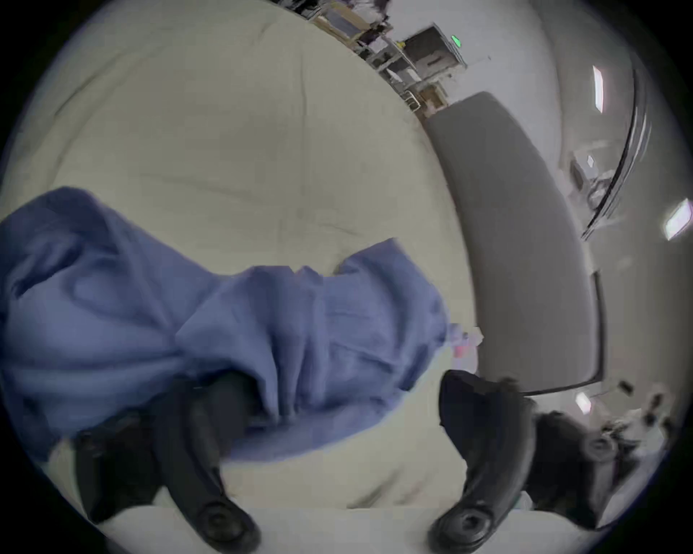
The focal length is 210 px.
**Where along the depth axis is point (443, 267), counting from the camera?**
18.6 in

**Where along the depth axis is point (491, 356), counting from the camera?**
23.4 in

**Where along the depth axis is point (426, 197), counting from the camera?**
20.1 in

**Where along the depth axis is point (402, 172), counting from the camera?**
16.5 in

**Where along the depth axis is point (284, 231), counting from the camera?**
6.4 in

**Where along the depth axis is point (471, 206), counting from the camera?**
28.9 in

